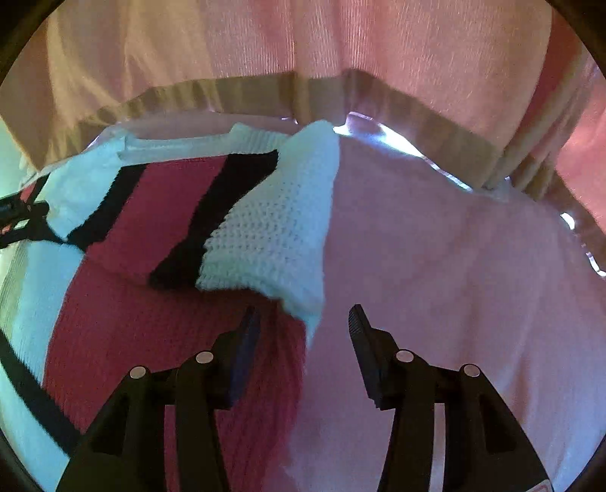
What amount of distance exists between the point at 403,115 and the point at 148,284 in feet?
1.048

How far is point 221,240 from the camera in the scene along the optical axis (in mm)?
123

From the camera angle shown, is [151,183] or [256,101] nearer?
[151,183]

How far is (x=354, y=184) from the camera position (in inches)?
8.70

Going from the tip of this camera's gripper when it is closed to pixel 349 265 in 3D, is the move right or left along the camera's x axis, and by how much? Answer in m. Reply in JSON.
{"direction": "right", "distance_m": 0.033}

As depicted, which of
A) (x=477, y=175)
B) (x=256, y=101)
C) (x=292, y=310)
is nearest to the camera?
(x=292, y=310)

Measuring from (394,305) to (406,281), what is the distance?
0.079 feet

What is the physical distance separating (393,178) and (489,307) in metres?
0.166

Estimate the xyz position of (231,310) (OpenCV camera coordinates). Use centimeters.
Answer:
(-4.1, 3.3, 12.8)

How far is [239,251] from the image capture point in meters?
0.117

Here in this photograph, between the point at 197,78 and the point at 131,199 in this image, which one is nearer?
the point at 131,199

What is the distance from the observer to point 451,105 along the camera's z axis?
17.5 centimetres

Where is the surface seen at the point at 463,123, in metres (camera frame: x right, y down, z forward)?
(0.176, -0.144, 0.182)

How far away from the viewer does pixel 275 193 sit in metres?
0.135

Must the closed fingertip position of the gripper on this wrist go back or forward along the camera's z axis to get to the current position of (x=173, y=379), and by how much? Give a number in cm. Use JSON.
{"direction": "back", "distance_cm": 6.0}

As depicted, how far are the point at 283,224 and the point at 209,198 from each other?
3.72 inches

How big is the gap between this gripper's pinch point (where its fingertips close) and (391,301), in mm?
67

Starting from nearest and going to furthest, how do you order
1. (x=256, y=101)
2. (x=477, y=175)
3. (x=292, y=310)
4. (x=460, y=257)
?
(x=292, y=310)
(x=460, y=257)
(x=477, y=175)
(x=256, y=101)

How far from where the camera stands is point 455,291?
159mm

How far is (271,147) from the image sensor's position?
0.239 metres

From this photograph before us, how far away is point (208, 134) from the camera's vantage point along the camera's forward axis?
267 millimetres

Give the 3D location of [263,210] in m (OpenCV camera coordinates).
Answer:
(-0.022, -0.024, 0.128)

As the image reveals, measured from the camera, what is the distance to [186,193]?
186mm

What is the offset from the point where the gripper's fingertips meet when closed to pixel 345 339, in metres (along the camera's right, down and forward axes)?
(0.026, 0.018, 0.012)

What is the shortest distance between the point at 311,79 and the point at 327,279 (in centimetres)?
22.9

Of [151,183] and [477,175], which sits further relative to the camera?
[477,175]

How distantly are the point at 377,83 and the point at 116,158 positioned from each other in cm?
37.6
